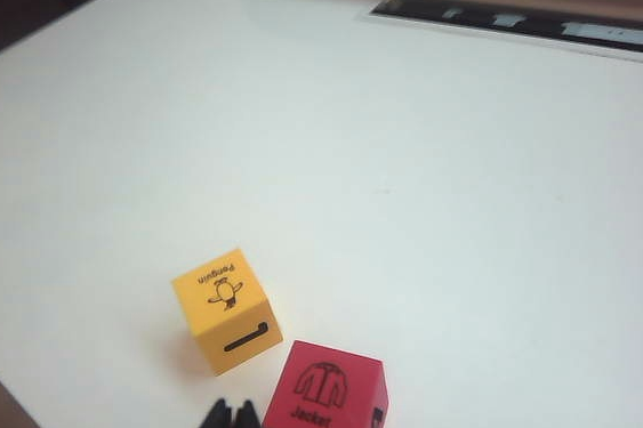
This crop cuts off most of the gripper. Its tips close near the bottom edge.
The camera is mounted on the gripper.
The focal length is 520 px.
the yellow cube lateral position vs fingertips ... 0.03 meters to the left
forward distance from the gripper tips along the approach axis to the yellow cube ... 0.18 meters
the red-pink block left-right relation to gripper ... right
